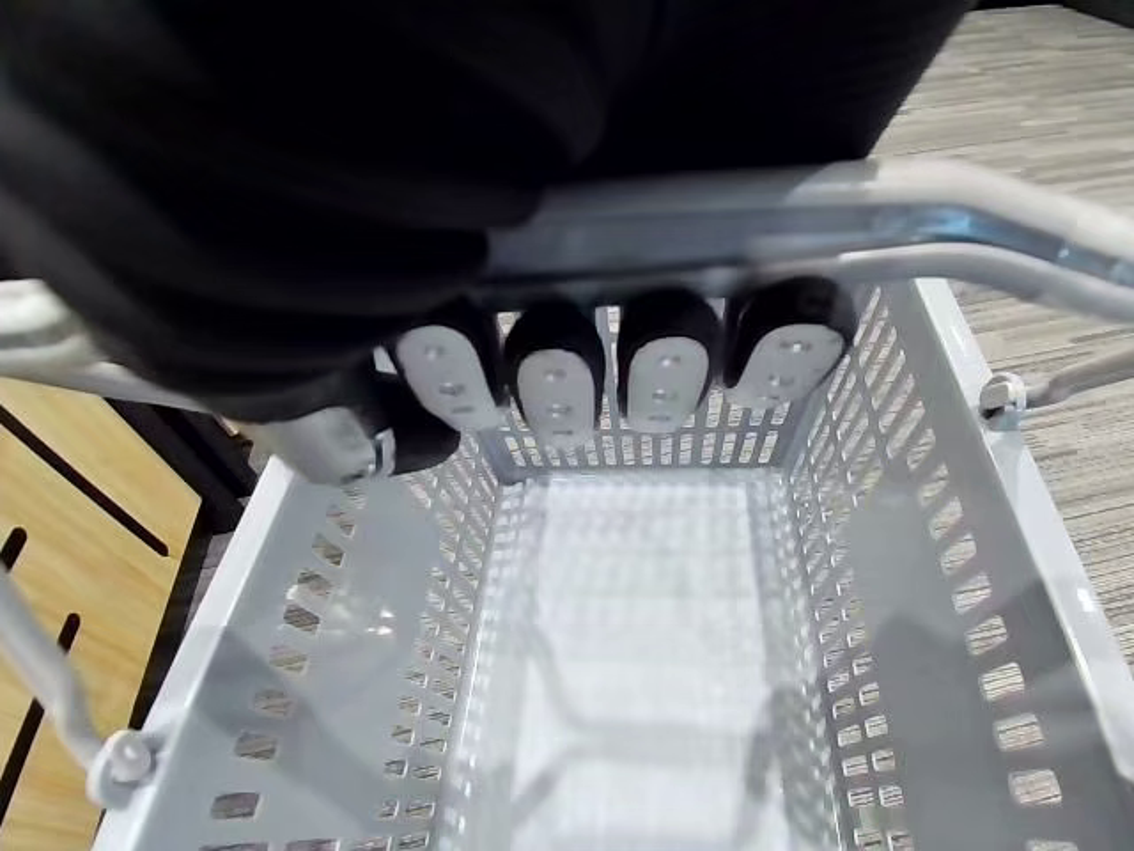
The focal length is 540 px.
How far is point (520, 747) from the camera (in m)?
0.310
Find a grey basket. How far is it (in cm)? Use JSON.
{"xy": [808, 624], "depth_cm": 31.7}
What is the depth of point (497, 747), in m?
0.312
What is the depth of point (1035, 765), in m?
0.135
